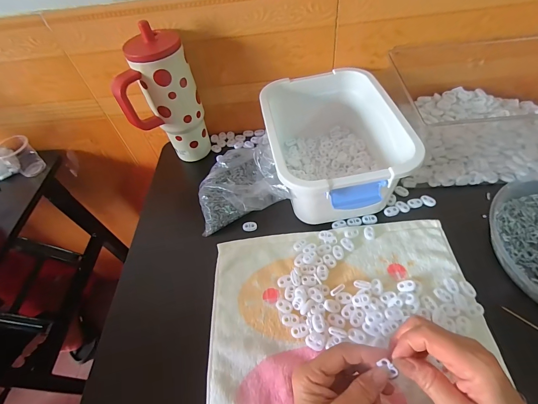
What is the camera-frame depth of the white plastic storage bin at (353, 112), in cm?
46.3
